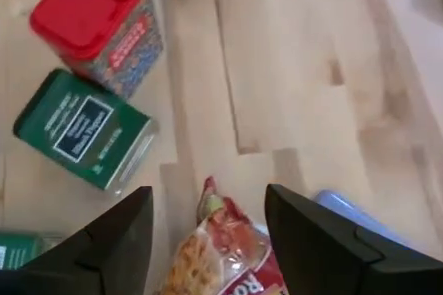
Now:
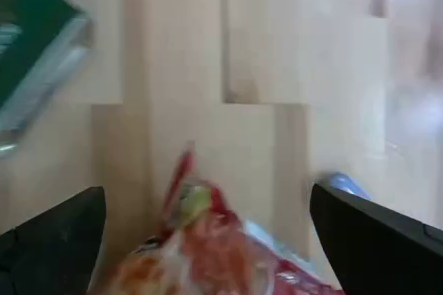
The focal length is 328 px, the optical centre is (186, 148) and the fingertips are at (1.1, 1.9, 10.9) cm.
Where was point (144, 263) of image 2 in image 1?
[189, 238]
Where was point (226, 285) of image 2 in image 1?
[234, 249]
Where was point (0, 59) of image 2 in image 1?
[113, 144]
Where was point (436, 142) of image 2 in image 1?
[413, 163]
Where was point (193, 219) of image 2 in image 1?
[212, 213]
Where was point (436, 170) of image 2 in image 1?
[419, 184]
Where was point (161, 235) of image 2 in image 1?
[197, 224]
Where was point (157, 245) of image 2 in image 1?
[195, 228]
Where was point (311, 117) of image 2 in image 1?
[300, 156]
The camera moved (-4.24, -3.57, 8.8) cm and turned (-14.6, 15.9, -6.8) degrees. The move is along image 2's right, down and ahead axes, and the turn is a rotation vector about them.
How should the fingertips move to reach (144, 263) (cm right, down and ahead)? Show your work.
Same point in image 1: (189, 238)
Lens distortion: small
Without the rotation = (189, 238) rotated by (14.6, -15.9, 6.8) degrees = (91, 148)
Parallax in y = 148 - 263 = -115 px
Pixels from centre = 148 - 148 = 0 px
Depth = (focal length * move down - pixels from centre * move ahead) / parallax = (328 * (-3.57) - 0 * 8.8) / (-115) = (-1170.96 - 0) / (-115) = -1170.96 / (-115) = 10.2 cm
Right of the camera = (x - centre x) * depth / focal length = (144 - 186) * 10.2 / 328 = -1.3 cm
Down from the camera = (y - centre y) * depth / focal length = (263 - 148) * 10.2 / 328 = 3.6 cm
Offset = (right, down, depth) - fingertips = (-1.3, 3.6, 10.2) - (1.1, 1.9, 10.9) = (-2.4, 1.7, -0.7) cm
Would the fingertips close on that exact spot? maybe
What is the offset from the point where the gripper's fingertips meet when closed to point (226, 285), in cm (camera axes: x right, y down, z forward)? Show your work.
Same point in image 1: (234, 249)
Lens distortion: small
Without the rotation = (234, 249) rotated by (14.6, -15.9, 6.8) degrees = (135, 162)
Parallax in y = 162 - 285 = -123 px
Pixels from centre = 162 - 148 = 14 px
Depth = (focal length * move down - pixels from centre * move ahead) / parallax = (328 * (-3.57) - 14 * 8.8) / (-123) = (-1170.96 - 123.2) / (-123) = -1294.16 / (-123) = 10.5 cm
Right of the camera = (x - centre x) * depth / focal length = (226 - 186) * 10.5 / 328 = 1.3 cm
Down from the camera = (y - centre y) * depth / focal length = (285 - 148) * 10.5 / 328 = 4.4 cm
Offset = (right, down, depth) - fingertips = (1.3, 4.4, 10.5) - (1.1, 1.9, 10.9) = (0.2, 2.5, -0.4) cm
Would the fingertips close on that exact spot? no
